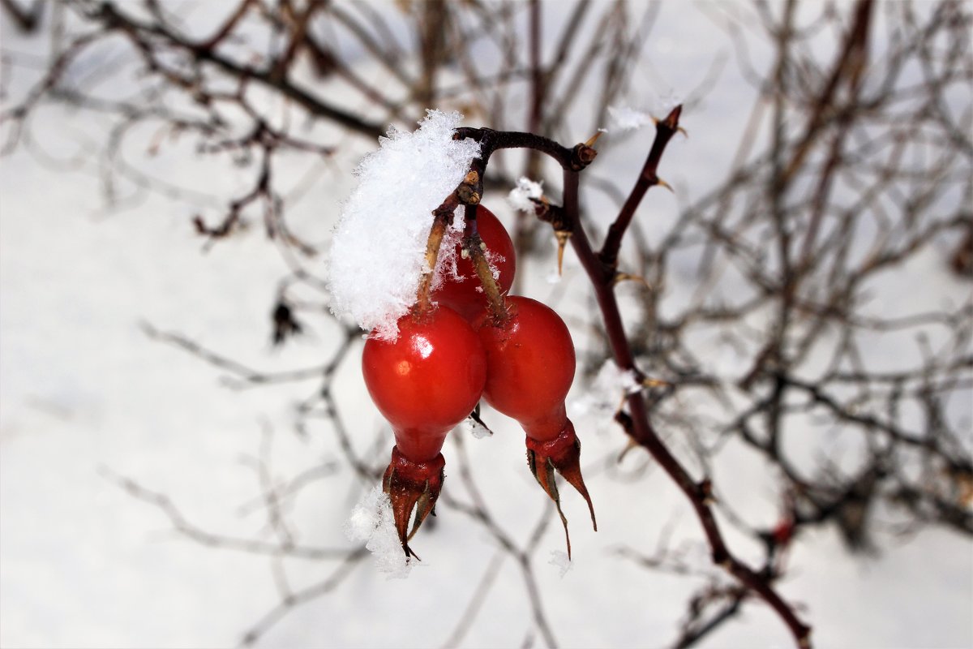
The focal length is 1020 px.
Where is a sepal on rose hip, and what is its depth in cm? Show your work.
Pixel: (563, 465)
Edges: (550, 440), (570, 556)
Size in the image = sqrt((570 - 550)^2 + (556 - 440)^2) = 118 px
Actual size ≈ 1.5 cm
Distance from the camera = focal length * actual size / size in the image = 1020 * 1.5 / 118 = 13.0 cm
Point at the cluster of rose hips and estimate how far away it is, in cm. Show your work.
Pixel: (470, 372)
Edges: (412, 554), (505, 229)
Size in the image = sqrt((505 - 412)^2 + (554 - 229)^2) = 338 px
Actual size ≈ 3.9 cm
Distance from the camera = focal length * actual size / size in the image = 1020 * 3.9 / 338 = 11.8 cm
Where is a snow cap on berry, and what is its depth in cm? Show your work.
Pixel: (393, 221)
Edges: (354, 318), (439, 112)
Size in the image = sqrt((439 - 354)^2 + (318 - 112)^2) = 223 px
Actual size ≈ 2.6 cm
Distance from the camera = focal length * actual size / size in the image = 1020 * 2.6 / 223 = 11.9 cm
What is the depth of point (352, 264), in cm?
11.9
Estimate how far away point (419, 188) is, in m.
0.119
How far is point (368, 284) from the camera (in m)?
0.116
